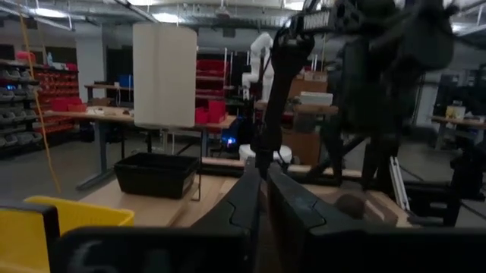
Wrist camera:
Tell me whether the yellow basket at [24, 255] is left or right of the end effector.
Left.
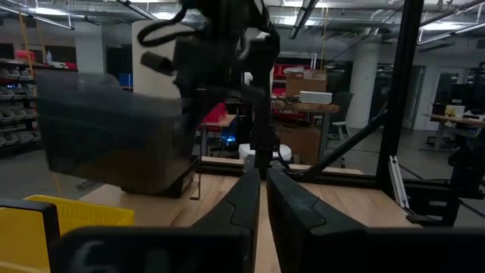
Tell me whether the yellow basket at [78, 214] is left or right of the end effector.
Left.
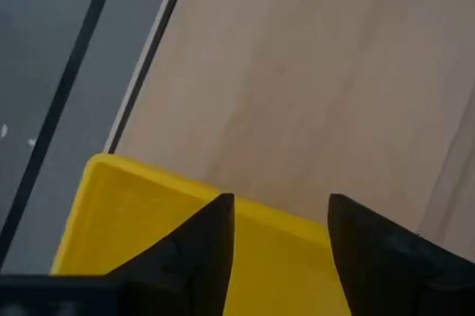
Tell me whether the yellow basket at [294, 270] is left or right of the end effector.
Right.
